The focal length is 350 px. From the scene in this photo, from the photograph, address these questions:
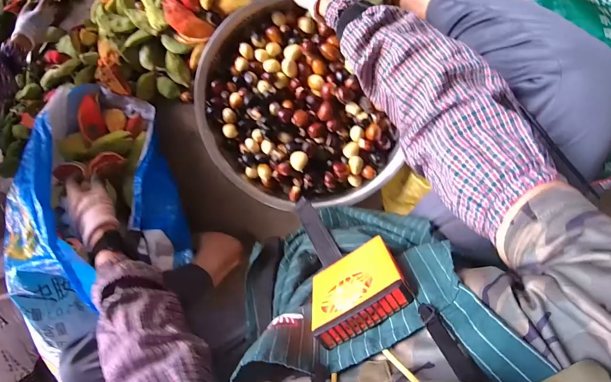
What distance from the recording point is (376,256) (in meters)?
0.323

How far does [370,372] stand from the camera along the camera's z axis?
23.1 centimetres

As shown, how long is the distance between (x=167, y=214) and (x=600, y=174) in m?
0.743

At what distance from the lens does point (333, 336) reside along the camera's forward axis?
0.270 metres

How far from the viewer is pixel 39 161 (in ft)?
1.465

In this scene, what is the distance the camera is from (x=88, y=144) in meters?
0.535

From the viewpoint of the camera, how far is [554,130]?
268mm

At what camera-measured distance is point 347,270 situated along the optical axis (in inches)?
13.12

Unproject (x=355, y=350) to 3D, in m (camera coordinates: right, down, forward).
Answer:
(0.040, 0.124, 0.252)

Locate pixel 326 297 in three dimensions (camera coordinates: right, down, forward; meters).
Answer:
(0.020, 0.098, 0.313)

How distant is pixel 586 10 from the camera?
0.356m

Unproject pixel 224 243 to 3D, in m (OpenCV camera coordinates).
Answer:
(-0.140, 0.093, 0.594)

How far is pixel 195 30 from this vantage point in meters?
0.500
